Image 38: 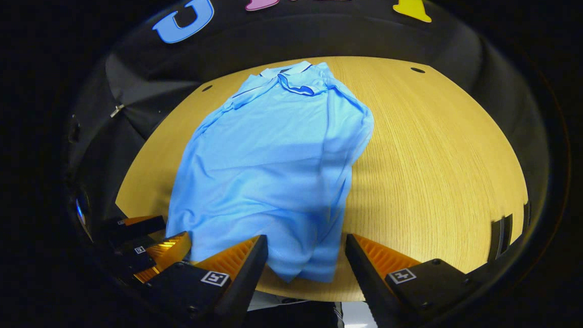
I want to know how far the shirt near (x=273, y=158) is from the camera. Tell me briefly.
Approximately 8.8in.
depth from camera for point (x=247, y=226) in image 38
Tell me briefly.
Close to 6.5in.
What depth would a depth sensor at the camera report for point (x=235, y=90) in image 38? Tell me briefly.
Maybe 18.0in.
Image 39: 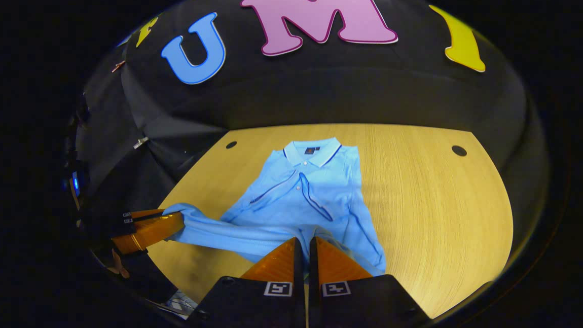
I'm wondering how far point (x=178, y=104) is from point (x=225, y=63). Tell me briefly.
About 12.9in, straight-line.
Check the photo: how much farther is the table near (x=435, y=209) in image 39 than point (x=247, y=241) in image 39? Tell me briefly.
About 2.6in.
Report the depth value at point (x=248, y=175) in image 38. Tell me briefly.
The camera is 8.3in from point (x=248, y=175) in image 38.
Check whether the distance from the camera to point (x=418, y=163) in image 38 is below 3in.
No.
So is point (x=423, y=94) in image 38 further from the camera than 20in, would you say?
No.
